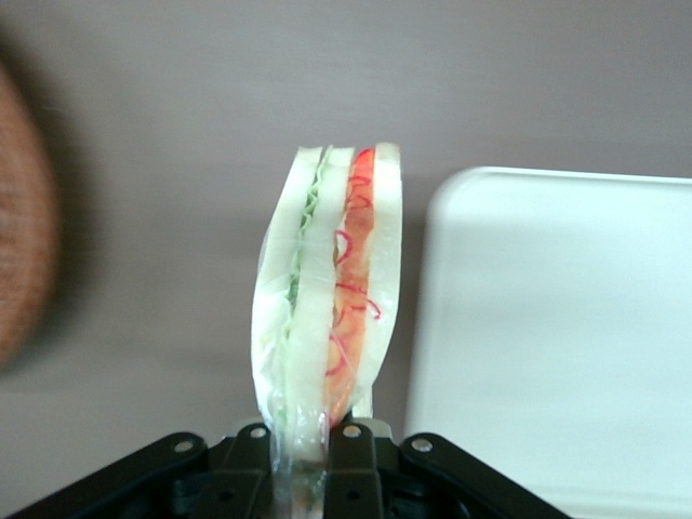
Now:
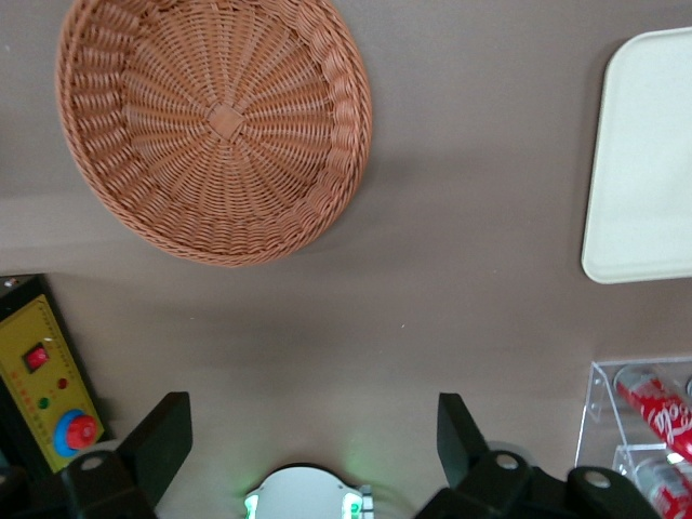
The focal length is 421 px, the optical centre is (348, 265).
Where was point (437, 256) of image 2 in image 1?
[195, 427]
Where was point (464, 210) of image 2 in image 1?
[233, 369]
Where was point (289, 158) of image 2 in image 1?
out of view
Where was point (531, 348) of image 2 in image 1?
out of view
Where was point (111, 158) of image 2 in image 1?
out of view
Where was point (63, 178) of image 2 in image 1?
out of view
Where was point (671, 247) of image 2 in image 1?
[535, 468]
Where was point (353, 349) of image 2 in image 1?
out of view
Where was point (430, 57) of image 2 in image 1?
[181, 148]
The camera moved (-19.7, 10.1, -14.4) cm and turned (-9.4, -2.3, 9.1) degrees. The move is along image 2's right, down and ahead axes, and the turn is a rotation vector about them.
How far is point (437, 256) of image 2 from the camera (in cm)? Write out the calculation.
Same point in image 1: (195, 427)
Lens distortion: small
With the camera's turn undone = (195, 427) rotated by (9.4, 2.3, -9.1) degrees = (241, 370)
Disparity in x = 241 - 437 = -196 px
Pixels from centre = 241 - 348 = -107 px
Depth = (focal length * move right - pixels from centre * move ahead) / disparity = (421 * (-19.7) - (-107) * (-14.4)) / (-196) = (-8293.7 - 1540.8) / (-196) = -9834.5 / (-196) = 50.2 cm
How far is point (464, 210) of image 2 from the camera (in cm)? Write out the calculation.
Same point in image 1: (233, 369)
Lens distortion: small
With the camera's turn undone = (233, 369) rotated by (9.4, 2.3, -9.1) degrees = (266, 312)
Disparity in x = 266 - 464 = -198 px
Pixels from centre = 266 - 348 = -82 px
Depth = (focal length * move right - pixels from centre * move ahead) / disparity = (421 * (-19.7) - (-82) * (-14.4)) / (-198) = (-8293.7 - 1180.8) / (-198) = -9474.5 / (-198) = 47.9 cm
